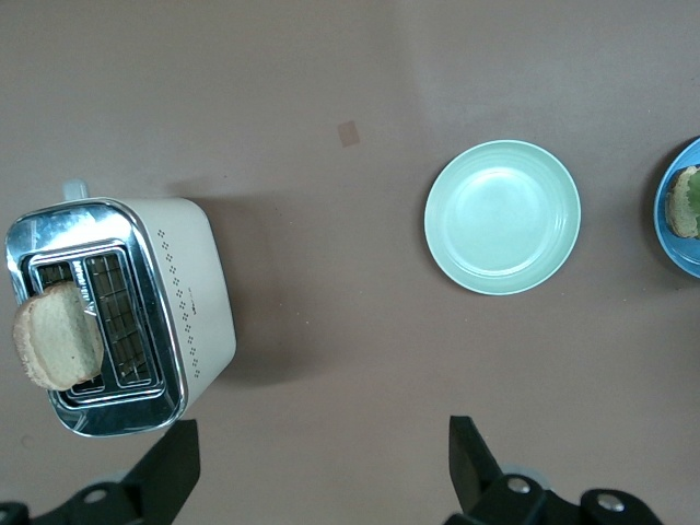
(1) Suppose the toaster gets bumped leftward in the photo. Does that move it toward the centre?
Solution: No
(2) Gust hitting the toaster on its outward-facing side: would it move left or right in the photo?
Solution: Right
